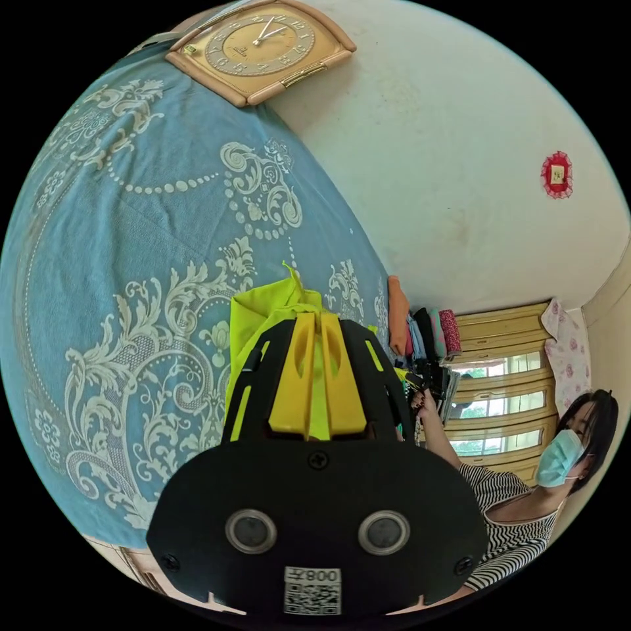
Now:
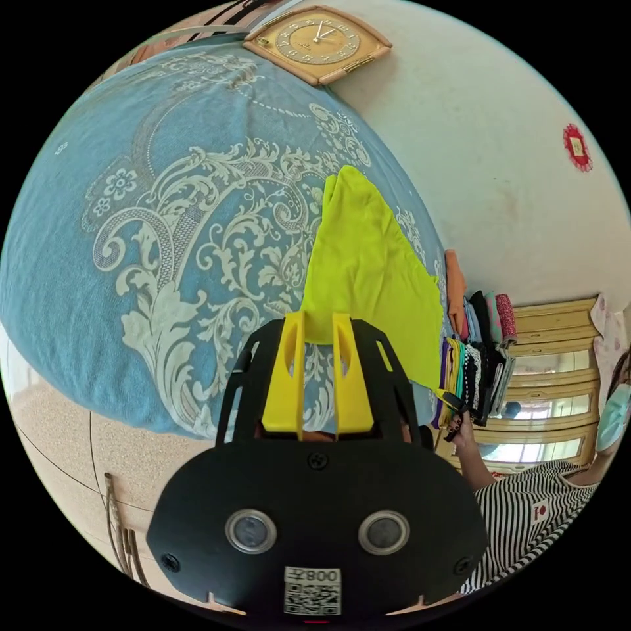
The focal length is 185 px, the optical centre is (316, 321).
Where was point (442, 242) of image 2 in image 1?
[385, 269]
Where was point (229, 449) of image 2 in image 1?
on the gripper
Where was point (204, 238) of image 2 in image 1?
[134, 461]
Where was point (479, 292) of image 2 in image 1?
[423, 309]
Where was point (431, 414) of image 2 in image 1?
hidden
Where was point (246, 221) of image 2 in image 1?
[156, 429]
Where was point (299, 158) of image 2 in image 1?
[191, 285]
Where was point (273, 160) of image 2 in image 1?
[155, 318]
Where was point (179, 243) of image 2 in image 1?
[121, 472]
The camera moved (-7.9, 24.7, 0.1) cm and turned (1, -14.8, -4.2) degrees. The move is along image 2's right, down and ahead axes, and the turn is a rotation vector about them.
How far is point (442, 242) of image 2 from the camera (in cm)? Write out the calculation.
Same point in image 1: (385, 269)
Lens distortion: too large to triangulate
Depth ~ 104.6 cm
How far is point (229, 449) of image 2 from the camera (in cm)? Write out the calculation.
Same point in image 1: it moves with the camera, so can't triangulate
Depth ~ 4.8 cm
